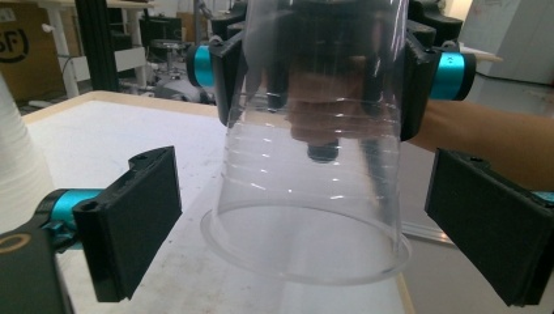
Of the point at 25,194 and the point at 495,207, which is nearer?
the point at 495,207

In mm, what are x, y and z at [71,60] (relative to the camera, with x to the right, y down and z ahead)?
(-1360, -635, 1856)

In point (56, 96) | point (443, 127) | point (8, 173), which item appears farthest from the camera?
point (56, 96)

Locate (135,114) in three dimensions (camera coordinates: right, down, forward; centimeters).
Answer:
(-25.7, -7.7, 51.1)

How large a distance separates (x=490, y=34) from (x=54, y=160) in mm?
5950

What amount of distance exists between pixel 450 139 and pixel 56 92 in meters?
2.83

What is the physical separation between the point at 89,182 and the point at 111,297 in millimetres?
307

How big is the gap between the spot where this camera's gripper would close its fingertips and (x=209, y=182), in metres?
0.25

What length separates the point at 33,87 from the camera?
2102 millimetres

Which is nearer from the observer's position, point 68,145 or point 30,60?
point 68,145

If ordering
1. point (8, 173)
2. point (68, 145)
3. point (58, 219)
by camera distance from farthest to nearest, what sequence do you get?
point (68, 145)
point (8, 173)
point (58, 219)

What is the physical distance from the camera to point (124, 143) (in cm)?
41.2

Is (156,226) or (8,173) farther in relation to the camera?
(8,173)

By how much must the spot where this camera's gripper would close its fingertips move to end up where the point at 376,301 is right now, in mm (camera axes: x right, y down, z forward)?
(70, 108, 111)

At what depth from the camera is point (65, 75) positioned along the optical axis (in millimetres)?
1900

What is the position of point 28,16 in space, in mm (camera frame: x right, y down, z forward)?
(-1737, -981, 1968)

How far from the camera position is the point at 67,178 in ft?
1.06

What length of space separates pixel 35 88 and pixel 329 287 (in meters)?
2.73

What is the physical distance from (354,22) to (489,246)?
0.227ft

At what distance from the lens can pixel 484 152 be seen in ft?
0.83

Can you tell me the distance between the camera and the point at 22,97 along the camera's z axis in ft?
6.75

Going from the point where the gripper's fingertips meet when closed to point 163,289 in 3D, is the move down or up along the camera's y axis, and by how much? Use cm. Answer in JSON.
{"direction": "down", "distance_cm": 9.3}

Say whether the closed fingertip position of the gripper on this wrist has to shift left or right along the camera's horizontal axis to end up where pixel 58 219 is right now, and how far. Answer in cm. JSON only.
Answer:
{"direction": "left", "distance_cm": 6.4}

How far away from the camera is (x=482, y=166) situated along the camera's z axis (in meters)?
0.08

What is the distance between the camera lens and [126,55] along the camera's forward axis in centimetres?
230.7

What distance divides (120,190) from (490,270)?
99 mm

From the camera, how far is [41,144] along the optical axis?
0.38 meters
